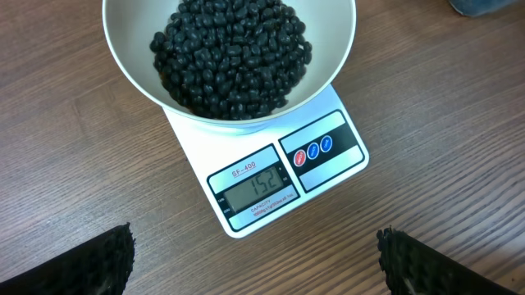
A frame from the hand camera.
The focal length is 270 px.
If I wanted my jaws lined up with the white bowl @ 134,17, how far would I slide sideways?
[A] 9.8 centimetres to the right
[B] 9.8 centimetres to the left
B
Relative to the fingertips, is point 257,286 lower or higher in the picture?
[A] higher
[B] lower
B
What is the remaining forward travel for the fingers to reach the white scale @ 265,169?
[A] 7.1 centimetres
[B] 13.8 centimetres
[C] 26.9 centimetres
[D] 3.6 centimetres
B
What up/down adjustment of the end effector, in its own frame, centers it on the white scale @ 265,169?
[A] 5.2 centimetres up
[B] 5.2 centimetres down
B
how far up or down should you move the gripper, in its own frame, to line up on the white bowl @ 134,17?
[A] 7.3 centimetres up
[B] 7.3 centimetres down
A
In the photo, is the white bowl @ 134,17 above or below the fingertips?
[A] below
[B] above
B
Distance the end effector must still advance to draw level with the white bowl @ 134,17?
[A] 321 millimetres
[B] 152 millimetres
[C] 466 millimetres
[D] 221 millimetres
B
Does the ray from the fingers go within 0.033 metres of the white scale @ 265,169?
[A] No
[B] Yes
A
